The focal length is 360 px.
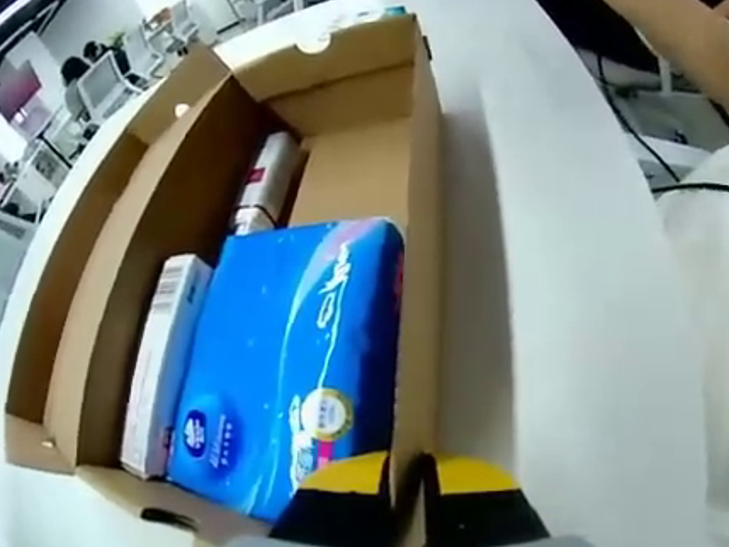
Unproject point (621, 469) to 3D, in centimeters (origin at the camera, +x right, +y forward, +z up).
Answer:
(12.5, 12.3, -9.6)

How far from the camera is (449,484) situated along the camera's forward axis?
3.12 inches

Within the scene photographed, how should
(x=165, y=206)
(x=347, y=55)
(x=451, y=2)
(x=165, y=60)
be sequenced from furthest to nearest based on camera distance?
(x=165, y=60) > (x=451, y=2) > (x=347, y=55) > (x=165, y=206)

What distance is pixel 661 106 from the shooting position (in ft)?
2.897

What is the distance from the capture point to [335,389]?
0.418ft

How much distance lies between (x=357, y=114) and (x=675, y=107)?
4.531ft

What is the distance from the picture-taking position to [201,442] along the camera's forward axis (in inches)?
5.23

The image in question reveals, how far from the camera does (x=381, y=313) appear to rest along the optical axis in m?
0.146

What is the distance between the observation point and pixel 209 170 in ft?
0.751

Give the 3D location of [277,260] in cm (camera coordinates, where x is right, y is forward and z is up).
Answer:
(-4.1, 16.6, 0.6)

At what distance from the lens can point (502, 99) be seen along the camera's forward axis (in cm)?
27.1

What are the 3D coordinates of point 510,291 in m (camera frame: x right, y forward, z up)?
(0.082, 0.190, -0.009)

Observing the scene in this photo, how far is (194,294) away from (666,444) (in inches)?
10.37

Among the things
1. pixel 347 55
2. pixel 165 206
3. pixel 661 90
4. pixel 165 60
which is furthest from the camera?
pixel 165 60

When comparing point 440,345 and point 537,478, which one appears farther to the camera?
point 440,345

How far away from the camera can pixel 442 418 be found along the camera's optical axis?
0.168m

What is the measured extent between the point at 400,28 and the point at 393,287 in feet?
0.609

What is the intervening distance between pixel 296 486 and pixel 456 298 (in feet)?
0.436

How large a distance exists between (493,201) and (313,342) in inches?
6.04

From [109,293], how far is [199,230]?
7.9 centimetres

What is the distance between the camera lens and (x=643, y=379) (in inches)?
5.51

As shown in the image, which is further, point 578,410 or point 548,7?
point 548,7

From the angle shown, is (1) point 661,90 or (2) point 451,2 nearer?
(2) point 451,2
